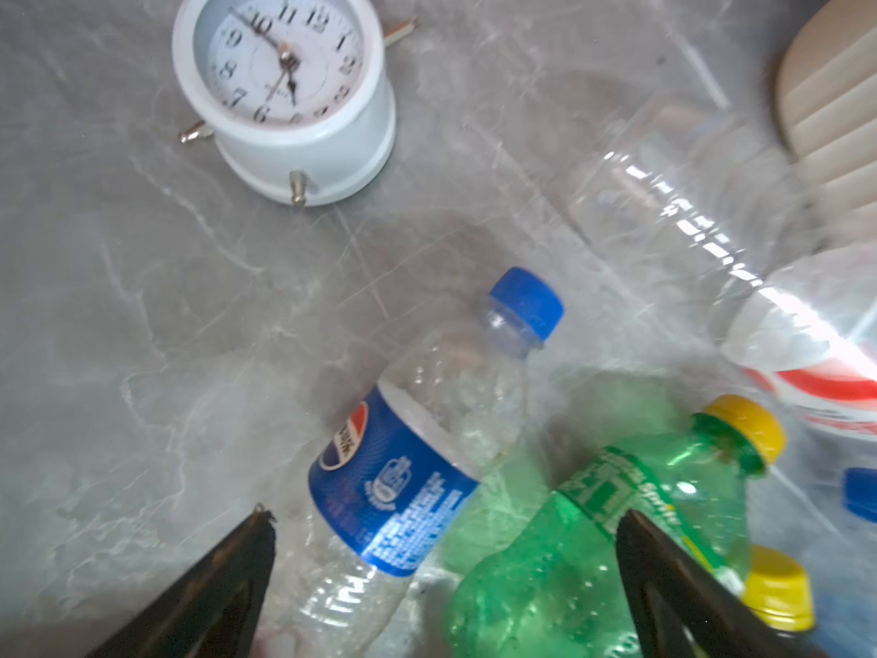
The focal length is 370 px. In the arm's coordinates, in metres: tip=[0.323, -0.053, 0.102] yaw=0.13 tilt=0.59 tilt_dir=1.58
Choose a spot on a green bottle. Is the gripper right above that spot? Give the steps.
Green bottle: pixel (538, 601)
Where the gripper would land: (436, 493)
Offset right in the picture ~ 0.037 m
Offset up in the picture ~ -0.037 m
Picture right, in the arm's axes = (cos(yaw), sin(yaw)) = (cos(0.13), sin(0.13)) = (0.992, 0.130)
Picture up, in the arm's axes = (-sin(yaw), cos(yaw)) = (-0.130, 0.992)
Move = offset right * picture right + offset up * picture up = 0.037 * (0.992, 0.130) + (-0.037) * (-0.130, 0.992) = (0.042, -0.032) m
Goal = tip + move = (0.323, -0.053) + (0.042, -0.032) = (0.365, -0.085) m
Distance to move = sqrt(0.042**2 + (-0.032)**2) = 0.053 m
Lined up (within 0.02 m)? 0.053 >= 0.02, so no
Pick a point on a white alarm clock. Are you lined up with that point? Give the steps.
White alarm clock: pixel (279, 64)
Where the gripper would land: (436, 493)
Offset right in the picture ~ -0.063 m
Offset up in the picture ~ 0.158 m
Picture right, in the arm's axes = (cos(yaw), sin(yaw)) = (cos(0.13), sin(0.13)) = (0.992, 0.130)
Picture up, in the arm's axes = (-sin(yaw), cos(yaw)) = (-0.130, 0.992)
Move = offset right * picture right + offset up * picture up = -0.063 * (0.992, 0.130) + 0.158 * (-0.130, 0.992) = (-0.083, 0.149) m
Goal = tip + move = (0.323, -0.053) + (-0.083, 0.149) = (0.240, 0.096) m
Distance to move = sqrt((-0.083)**2 + 0.149**2) = 0.171 m
Lined up (within 0.02 m)? 0.171 >= 0.02, so no
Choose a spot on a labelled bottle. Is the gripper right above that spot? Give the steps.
Labelled bottle: pixel (439, 419)
Where the gripper would land: (436, 493)
Offset right in the picture ~ 0.002 m
Offset up in the picture ~ 0.023 m
Picture right, in the arm's axes = (cos(yaw), sin(yaw)) = (cos(0.13), sin(0.13)) = (0.992, 0.130)
Picture up, in the arm's axes = (-sin(yaw), cos(yaw)) = (-0.130, 0.992)
Move = offset right * picture right + offset up * picture up = 0.002 * (0.992, 0.130) + 0.023 * (-0.130, 0.992) = (-0.001, 0.023) m
Goal = tip + move = (0.323, -0.053) + (-0.001, 0.023) = (0.322, -0.030) m
Distance to move = sqrt((-0.001)**2 + 0.023**2) = 0.023 m
Lined up (within 0.02 m)? 0.023 >= 0.02, so no
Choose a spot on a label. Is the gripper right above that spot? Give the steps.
Label: pixel (388, 492)
Where the gripper would land: (436, 493)
Offset right in the picture ~ -0.016 m
Offset up in the picture ~ 0.000 m
Picture right, in the arm's axes = (cos(yaw), sin(yaw)) = (cos(0.13), sin(0.13)) = (0.992, 0.130)
Picture up, in the arm's axes = (-sin(yaw), cos(yaw)) = (-0.130, 0.992)
Move = offset right * picture right + offset up * picture up = -0.016 * (0.992, 0.130) + 0.000 * (-0.130, 0.992) = (-0.016, -0.002) m
Goal = tip + move = (0.323, -0.053) + (-0.016, -0.002) = (0.307, -0.055) m
Distance to move = sqrt((-0.016)**2 + (-0.002)**2) = 0.016 m
Lined up (within 0.02 m)? 0.016 < 0.02, so yes
